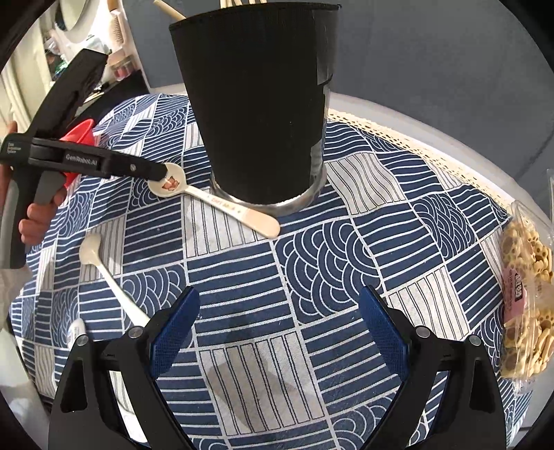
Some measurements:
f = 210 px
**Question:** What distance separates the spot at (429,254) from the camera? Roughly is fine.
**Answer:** 16 cm.

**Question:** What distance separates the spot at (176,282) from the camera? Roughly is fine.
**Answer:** 16 cm.

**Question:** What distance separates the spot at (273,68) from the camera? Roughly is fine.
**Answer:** 8 cm.

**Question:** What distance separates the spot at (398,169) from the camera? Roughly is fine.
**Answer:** 21 cm.

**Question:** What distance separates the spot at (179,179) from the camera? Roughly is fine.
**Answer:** 20 cm.

